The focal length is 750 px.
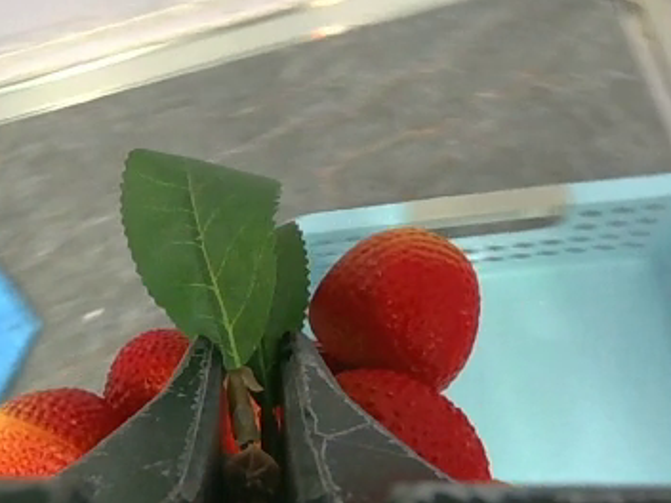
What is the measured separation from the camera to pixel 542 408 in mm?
416

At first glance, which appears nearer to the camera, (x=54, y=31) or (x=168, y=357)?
(x=168, y=357)

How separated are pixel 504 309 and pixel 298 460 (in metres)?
0.36

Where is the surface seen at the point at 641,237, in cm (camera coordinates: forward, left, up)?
(40.7, -16.0, 0.7)

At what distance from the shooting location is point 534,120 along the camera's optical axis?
0.48m

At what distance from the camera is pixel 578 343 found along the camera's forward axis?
425mm

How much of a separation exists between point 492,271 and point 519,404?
0.08m

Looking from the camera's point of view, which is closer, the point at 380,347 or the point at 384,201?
the point at 380,347

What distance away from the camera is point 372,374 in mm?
155

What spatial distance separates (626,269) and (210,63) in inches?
11.86

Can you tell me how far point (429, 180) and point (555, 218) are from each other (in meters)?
0.11

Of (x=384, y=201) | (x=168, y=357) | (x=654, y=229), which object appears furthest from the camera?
(x=384, y=201)

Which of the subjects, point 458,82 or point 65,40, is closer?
point 458,82

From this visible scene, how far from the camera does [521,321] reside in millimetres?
433

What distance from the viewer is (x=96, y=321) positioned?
18.22 inches

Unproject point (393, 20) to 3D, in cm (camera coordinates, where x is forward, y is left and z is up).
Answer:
(51.7, -3.9, 15.9)

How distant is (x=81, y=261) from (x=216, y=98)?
14.5 centimetres

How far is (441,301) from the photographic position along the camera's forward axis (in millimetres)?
166

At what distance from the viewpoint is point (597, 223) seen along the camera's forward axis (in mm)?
390

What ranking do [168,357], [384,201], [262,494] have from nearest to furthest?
[262,494]
[168,357]
[384,201]

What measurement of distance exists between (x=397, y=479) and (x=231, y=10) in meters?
0.49

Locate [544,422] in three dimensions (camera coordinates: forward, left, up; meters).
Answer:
(0.413, -0.112, -0.092)

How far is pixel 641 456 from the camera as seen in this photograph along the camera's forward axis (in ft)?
1.32
